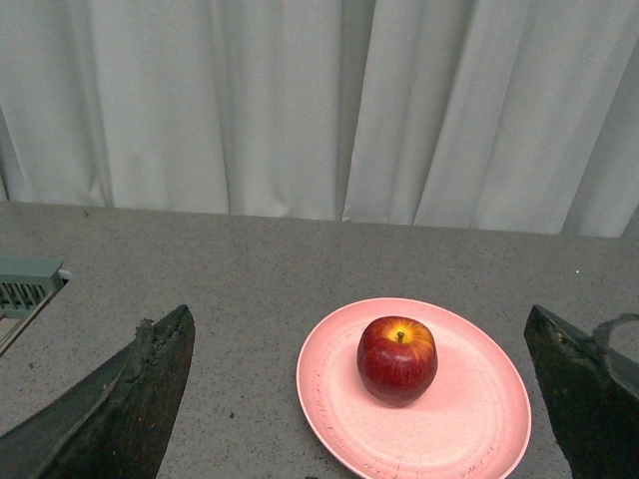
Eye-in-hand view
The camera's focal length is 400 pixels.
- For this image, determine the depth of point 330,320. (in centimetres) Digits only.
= 45.4
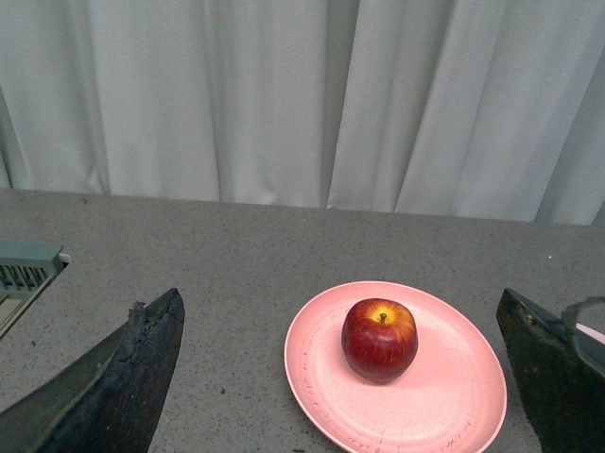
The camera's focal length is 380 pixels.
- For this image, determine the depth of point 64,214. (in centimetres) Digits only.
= 64.5
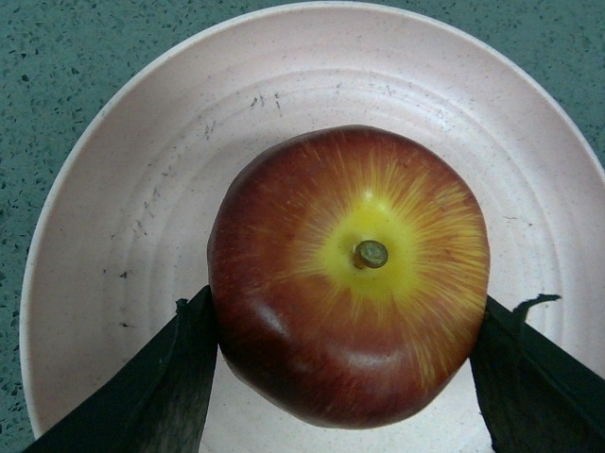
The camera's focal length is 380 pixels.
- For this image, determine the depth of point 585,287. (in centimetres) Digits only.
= 15.9
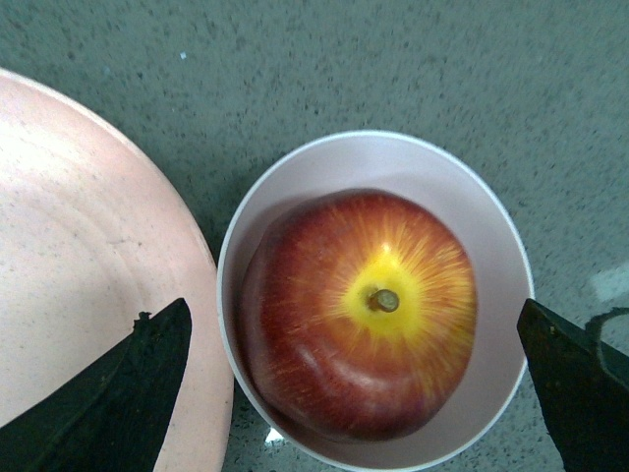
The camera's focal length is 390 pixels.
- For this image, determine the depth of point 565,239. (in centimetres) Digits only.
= 22.0
